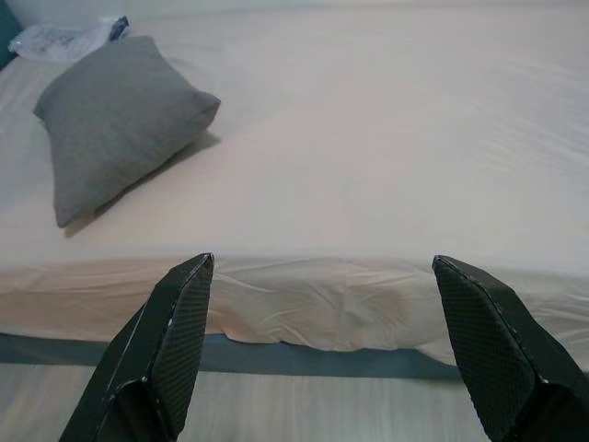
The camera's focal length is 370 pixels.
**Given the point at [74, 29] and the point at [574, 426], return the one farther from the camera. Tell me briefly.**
Farther: the point at [74, 29]

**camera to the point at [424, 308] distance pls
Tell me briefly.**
0.465 m.

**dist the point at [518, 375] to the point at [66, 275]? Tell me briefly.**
Estimated: 0.555 m.

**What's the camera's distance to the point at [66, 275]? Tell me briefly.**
0.502 m or so.

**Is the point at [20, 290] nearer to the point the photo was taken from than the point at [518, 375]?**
No

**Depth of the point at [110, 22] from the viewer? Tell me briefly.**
About 1.009 m from the camera.

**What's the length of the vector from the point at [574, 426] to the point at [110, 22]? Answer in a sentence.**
That's roughly 1.227 m.

